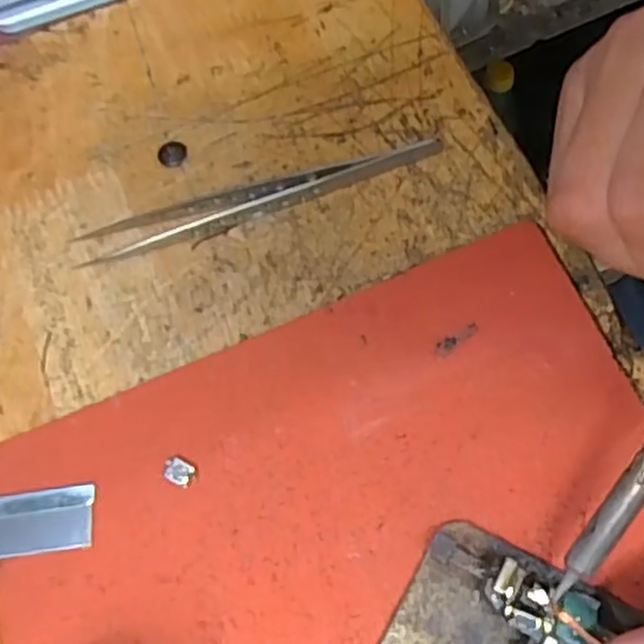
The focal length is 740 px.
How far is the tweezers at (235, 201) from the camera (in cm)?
26.9
